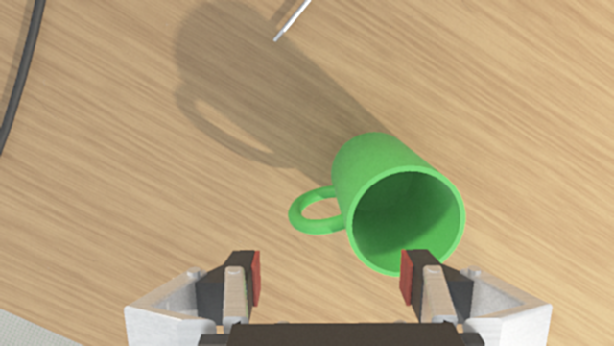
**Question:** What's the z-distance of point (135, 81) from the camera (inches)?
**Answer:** roughly 13 in

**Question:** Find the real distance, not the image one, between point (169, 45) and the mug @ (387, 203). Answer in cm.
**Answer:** roughly 21 cm

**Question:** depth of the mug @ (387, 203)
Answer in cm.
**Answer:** roughly 35 cm

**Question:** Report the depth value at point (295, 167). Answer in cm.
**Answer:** roughly 35 cm

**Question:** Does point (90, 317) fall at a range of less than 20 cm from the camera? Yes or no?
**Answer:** no

